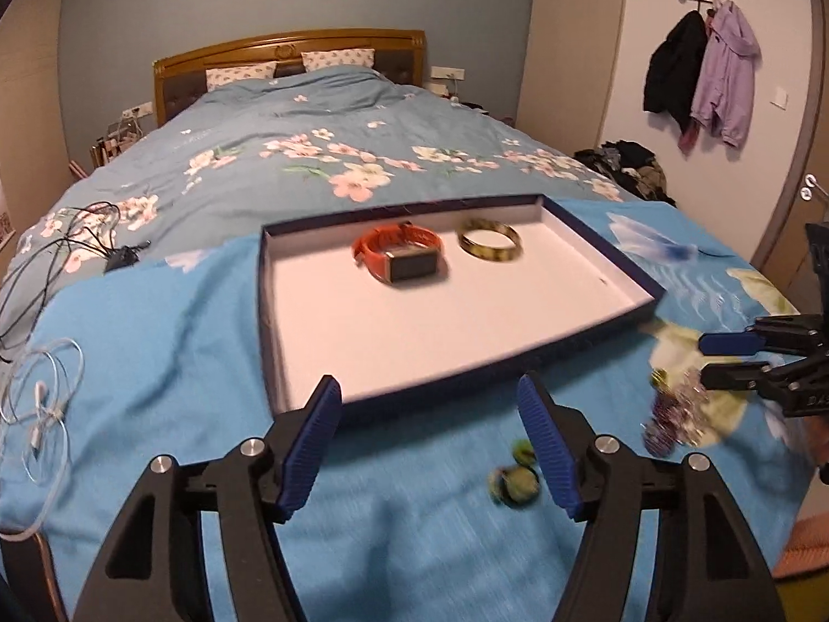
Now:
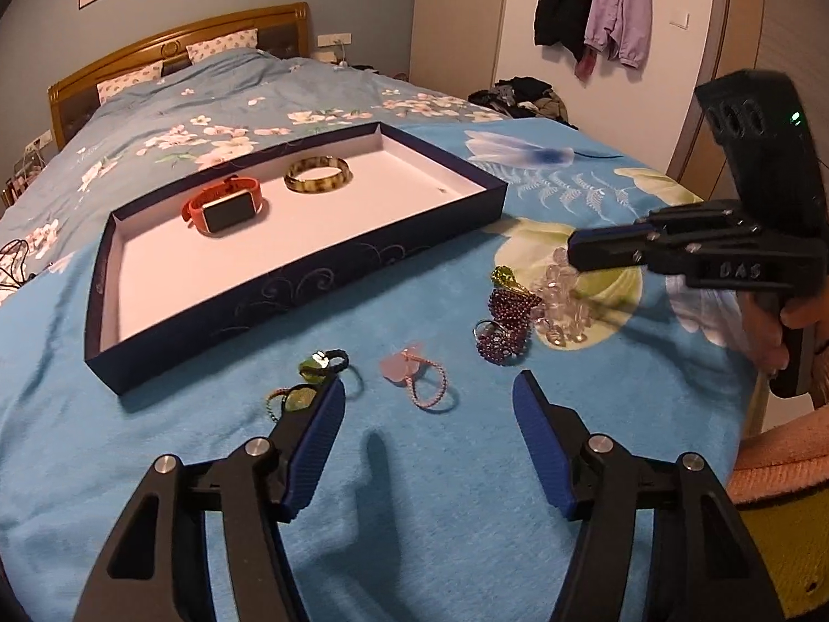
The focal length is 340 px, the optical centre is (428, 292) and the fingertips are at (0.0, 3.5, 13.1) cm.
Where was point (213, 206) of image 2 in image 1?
[400, 257]
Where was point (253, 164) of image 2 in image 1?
[423, 213]
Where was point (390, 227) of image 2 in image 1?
[591, 327]
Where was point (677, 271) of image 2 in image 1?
[777, 399]
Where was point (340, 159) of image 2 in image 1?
[509, 228]
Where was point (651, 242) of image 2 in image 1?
[764, 373]
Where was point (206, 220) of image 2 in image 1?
[390, 269]
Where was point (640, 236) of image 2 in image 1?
[757, 366]
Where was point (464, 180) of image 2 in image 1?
[629, 280]
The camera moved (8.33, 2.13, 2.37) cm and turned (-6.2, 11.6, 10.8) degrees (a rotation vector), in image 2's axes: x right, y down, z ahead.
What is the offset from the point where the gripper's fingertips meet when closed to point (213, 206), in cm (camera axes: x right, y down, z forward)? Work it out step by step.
In image 1: (400, 257)
Lens distortion: too large to triangulate
Depth by eye ≈ 20.9 cm
Right of the camera ≈ -16.0 cm
Down from the camera ≈ -6.4 cm
From the fingertips = (right, down, depth) - fingertips = (-16.0, -6.4, 20.9) - (0.0, 3.5, 13.1) = (-16.0, -9.9, 7.8) cm
If I closed now, would that point be between the fingertips? no
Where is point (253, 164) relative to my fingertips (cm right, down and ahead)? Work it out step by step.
In image 1: (423, 213)
Lens distortion: too large to triangulate
Depth by eye ≈ 27.3 cm
Right of the camera ≈ -16.5 cm
Down from the camera ≈ -12.0 cm
From the fingertips = (right, down, depth) - fingertips = (-16.5, -12.0, 27.3) - (0.0, 3.5, 13.1) = (-16.5, -15.5, 14.2) cm
If I closed now, would that point be between the fingertips? no
